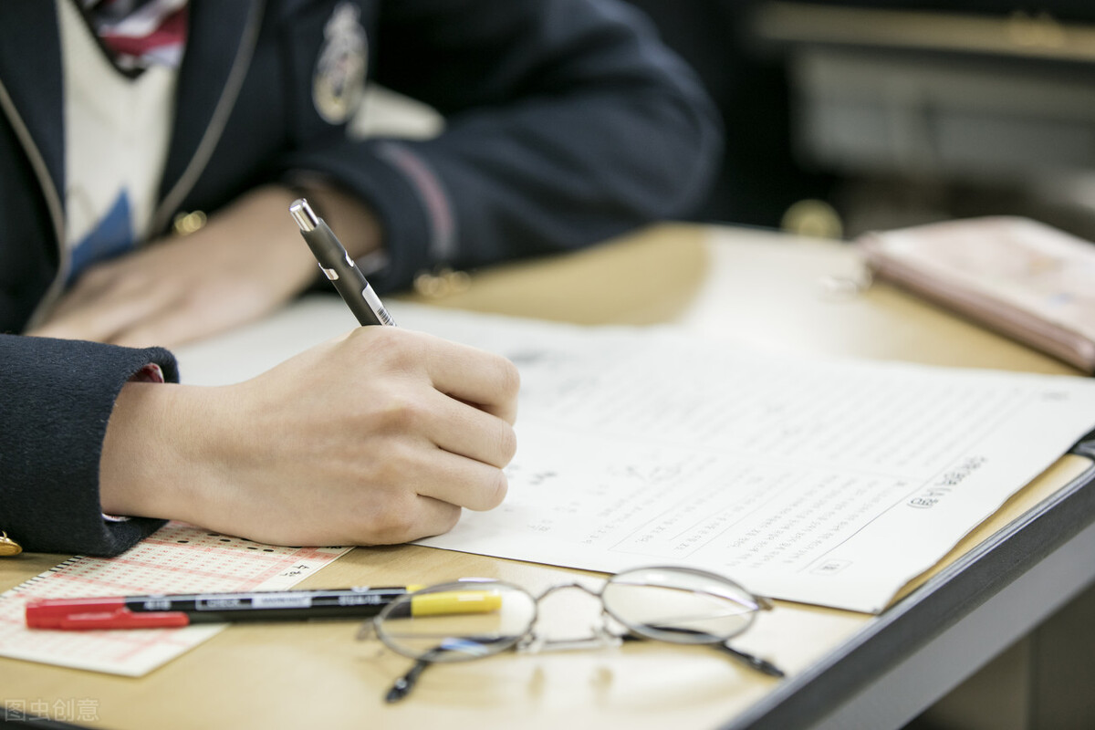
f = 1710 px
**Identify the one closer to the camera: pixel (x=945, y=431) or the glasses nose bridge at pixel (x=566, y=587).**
the glasses nose bridge at pixel (x=566, y=587)

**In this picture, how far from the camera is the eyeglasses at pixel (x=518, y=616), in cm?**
54.6 cm

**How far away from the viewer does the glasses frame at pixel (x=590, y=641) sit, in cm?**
54.0 cm

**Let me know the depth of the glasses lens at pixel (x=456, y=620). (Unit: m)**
0.545 m

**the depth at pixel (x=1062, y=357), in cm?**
81.0 cm

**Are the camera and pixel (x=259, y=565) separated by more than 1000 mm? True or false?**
false

